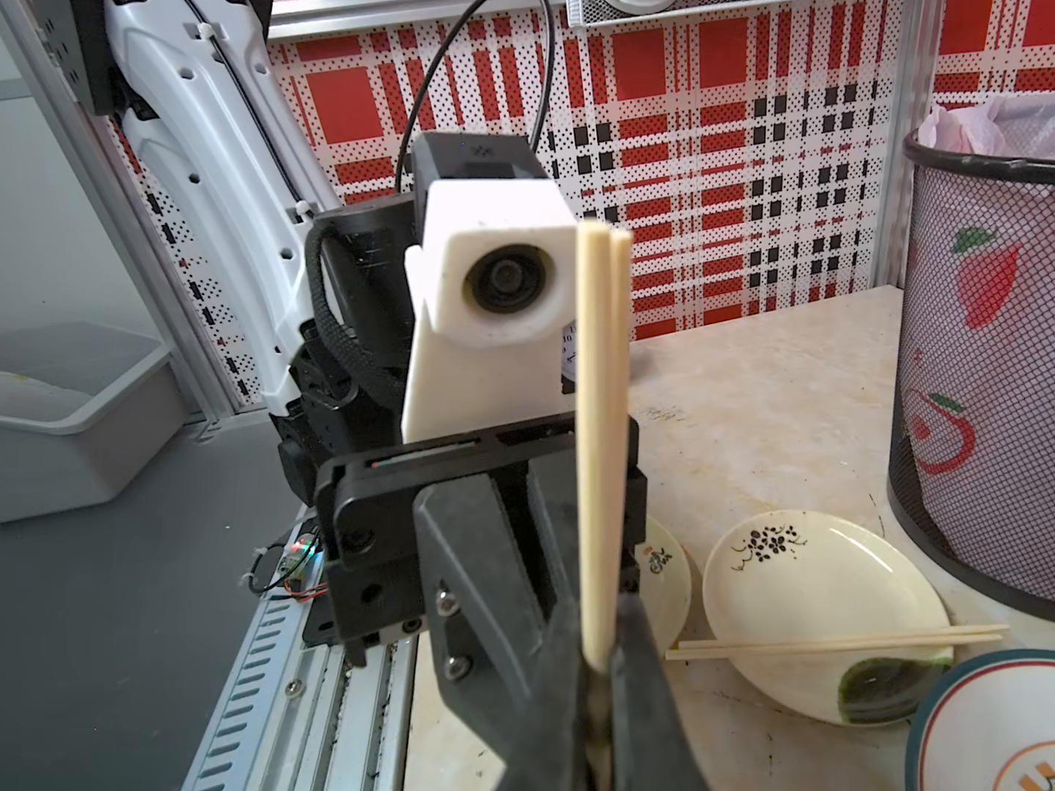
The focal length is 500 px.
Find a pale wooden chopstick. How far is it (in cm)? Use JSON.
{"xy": [945, 637], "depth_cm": 30.4}
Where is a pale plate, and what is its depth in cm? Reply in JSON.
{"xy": [802, 575], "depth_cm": 37.1}
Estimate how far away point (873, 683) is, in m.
0.300
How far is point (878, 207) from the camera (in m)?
0.797
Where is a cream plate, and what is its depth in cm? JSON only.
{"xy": [664, 584], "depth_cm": 37.2}
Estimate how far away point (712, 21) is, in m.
0.638
